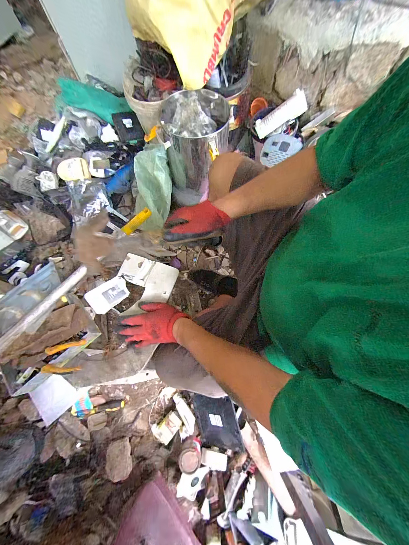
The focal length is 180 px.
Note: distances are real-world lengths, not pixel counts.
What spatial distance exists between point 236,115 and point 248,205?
0.85 meters

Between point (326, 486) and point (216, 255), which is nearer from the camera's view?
point (326, 486)

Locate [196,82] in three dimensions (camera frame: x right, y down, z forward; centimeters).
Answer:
(-4.0, -98.6, 95.0)

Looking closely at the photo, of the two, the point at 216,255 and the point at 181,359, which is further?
the point at 216,255

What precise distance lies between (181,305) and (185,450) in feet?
1.70

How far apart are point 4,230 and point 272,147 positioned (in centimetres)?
144.4

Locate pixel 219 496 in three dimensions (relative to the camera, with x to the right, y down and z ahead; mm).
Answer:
(50, 732, 598)

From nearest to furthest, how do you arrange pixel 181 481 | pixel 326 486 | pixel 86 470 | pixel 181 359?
1. pixel 326 486
2. pixel 181 359
3. pixel 181 481
4. pixel 86 470

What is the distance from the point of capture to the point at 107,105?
3.122 ft

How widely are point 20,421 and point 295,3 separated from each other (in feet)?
6.74

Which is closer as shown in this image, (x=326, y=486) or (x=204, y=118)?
(x=326, y=486)

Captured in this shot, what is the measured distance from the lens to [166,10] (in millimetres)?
575

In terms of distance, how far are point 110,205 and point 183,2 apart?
78.6 centimetres

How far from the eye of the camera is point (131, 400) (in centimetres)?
75.9

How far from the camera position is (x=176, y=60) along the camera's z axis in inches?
31.10

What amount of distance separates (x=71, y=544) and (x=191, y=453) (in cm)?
53.9

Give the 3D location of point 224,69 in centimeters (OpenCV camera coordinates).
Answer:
(9.5, -94.7, 85.6)

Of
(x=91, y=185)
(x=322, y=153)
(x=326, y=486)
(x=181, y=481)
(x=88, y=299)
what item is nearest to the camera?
(x=326, y=486)

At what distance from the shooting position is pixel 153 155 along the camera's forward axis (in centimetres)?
76.8

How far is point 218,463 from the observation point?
625mm

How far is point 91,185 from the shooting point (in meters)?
0.94

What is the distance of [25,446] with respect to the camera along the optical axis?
2.135 ft

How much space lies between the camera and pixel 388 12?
2.225 feet
